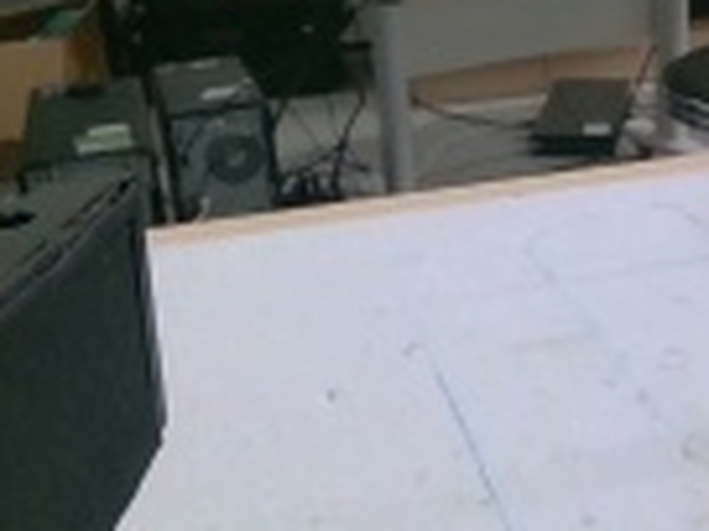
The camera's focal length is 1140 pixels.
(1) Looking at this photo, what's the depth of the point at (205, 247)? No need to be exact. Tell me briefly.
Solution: From where the picture was taken, the point at (205, 247) is about 0.47 m away.
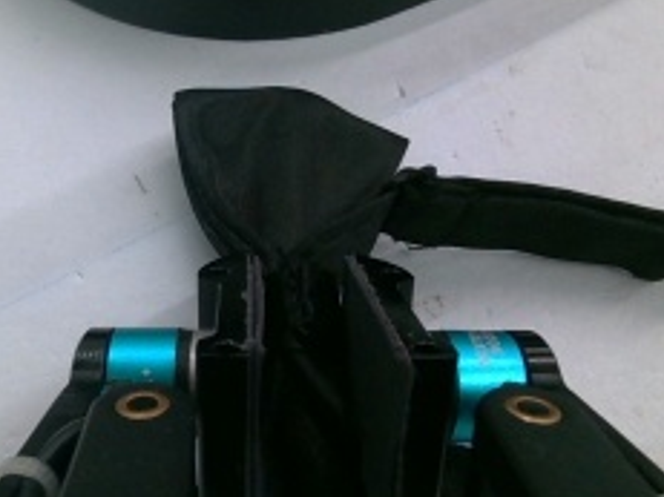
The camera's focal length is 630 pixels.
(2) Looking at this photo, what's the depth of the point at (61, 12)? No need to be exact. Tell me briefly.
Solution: From where the picture was taken, the point at (61, 12) is about 0.15 m away.
